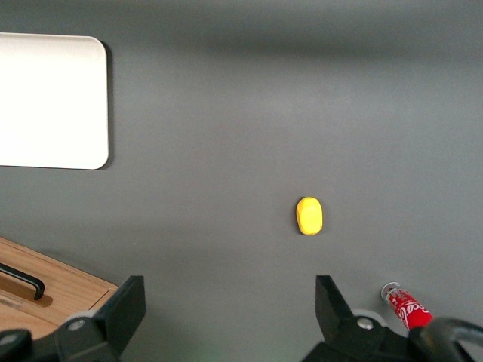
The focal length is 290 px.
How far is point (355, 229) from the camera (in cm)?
62.6
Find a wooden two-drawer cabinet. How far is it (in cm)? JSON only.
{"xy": [45, 291], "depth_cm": 54.9}
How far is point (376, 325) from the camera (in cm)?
9.4
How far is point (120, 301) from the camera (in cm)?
11.7
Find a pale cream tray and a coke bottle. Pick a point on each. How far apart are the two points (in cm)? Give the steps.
Pale cream tray: pixel (49, 102), depth ≈ 59.5 cm
Coke bottle: pixel (406, 305), depth ≈ 55.7 cm
Gap in the image plane ≈ 82.2 cm
Depth gap = 59.5 - 55.7 = 3.8 cm
Straight-line distance = √(gap in the image plane² + depth gap²) = √(82.2² + 3.8²) = 82.3 cm
